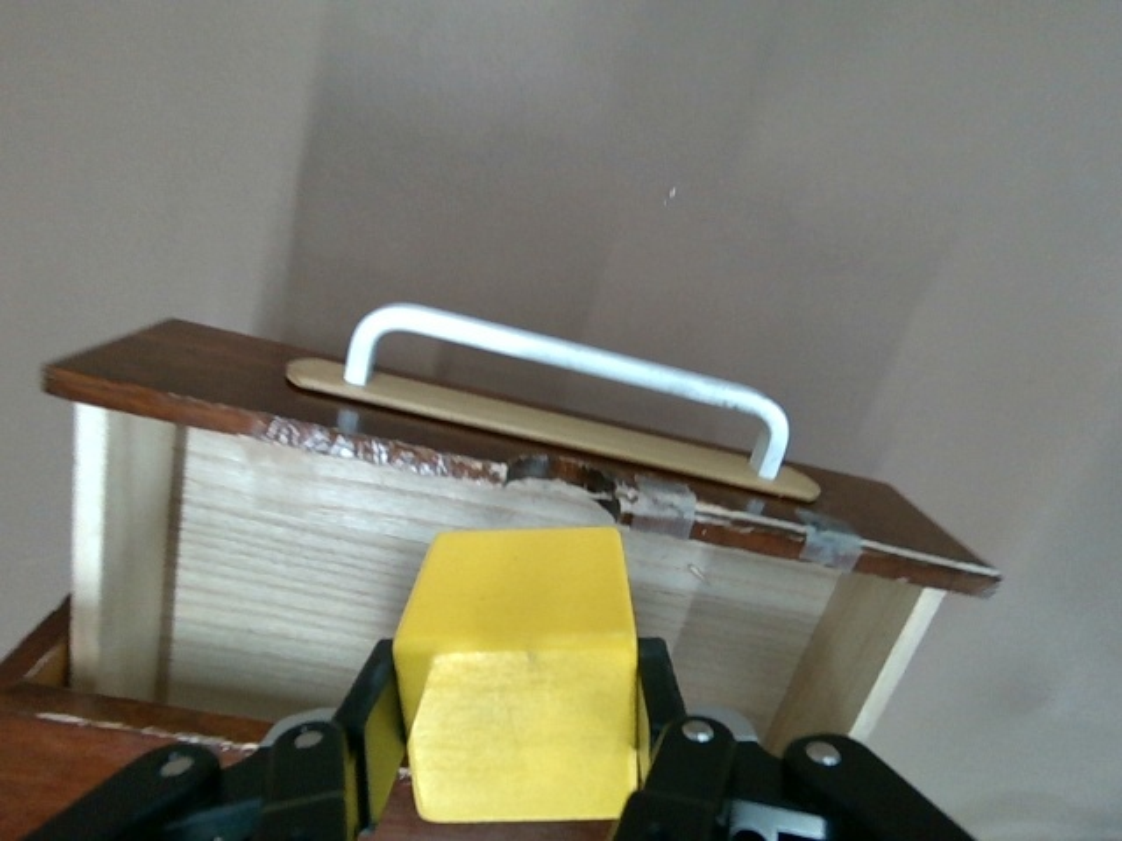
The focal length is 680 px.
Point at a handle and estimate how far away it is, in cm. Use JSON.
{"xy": [418, 319], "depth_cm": 23.4}
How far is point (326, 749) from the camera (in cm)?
11.1
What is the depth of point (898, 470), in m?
0.437
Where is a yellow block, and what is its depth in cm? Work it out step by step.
Location: (516, 657)
Endpoints: (399, 678), (635, 672)
Apparent size = sqrt((635 - 399)^2 + (678 - 672)^2) = 236 px
Actual size: about 4.8 cm
Depth = focal length * actual size / apparent size = 680 * 4.8 / 236 = 13.8 cm
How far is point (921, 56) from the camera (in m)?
0.345
